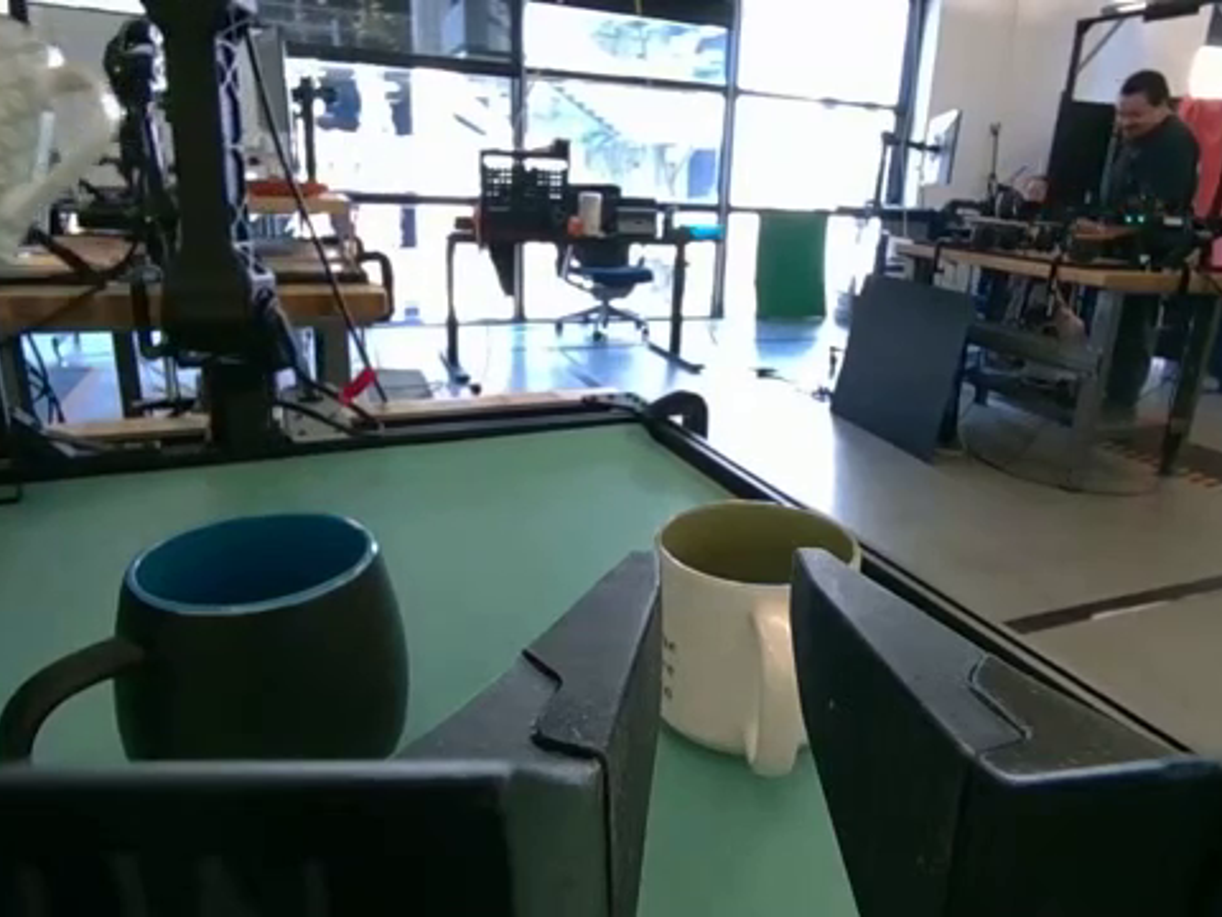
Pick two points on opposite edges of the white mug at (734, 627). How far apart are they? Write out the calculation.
Real span ≈ 12.1 cm
Edges: (700, 742), (772, 505)
Apparent span = √((772 − 700)² + (742 − 505)²) = 248 px
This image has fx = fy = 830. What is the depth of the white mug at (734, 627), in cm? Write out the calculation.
Depth = focal length × real span ÷ apparent span = 830 × 12.1 ÷ 248 = 40.5 cm
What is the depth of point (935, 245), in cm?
334.1
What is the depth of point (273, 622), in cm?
25.5
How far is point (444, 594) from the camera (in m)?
0.487
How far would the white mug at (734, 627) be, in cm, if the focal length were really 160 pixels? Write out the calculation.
Depth = focal length × real span ÷ apparent span = 160 × 12.1 ÷ 248 = 7.8 cm
